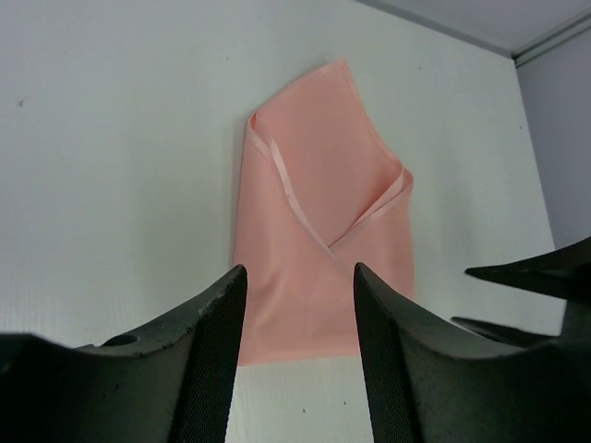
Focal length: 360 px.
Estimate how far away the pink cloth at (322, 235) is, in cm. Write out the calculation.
True span ≈ 32.7 cm
Endpoints: (321, 68), (324, 356)
Span in the image = √((324 − 321)² + (356 − 68)²) = 288 px
Depth = focal length × true span / span in the image = 360 × 32.7 / 288 = 40.9 cm
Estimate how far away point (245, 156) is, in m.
0.364
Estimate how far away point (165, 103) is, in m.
0.332
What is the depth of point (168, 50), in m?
0.343
